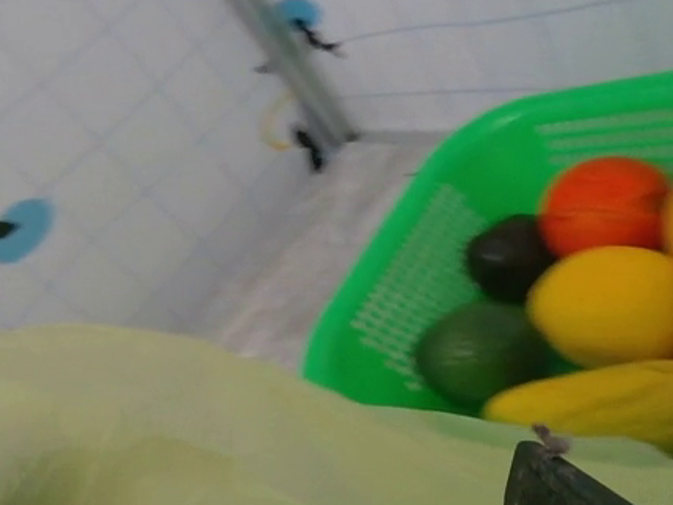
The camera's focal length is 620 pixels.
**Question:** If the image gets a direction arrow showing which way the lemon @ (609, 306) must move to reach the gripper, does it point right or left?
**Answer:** Left

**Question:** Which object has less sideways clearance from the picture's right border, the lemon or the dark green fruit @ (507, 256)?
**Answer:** The lemon

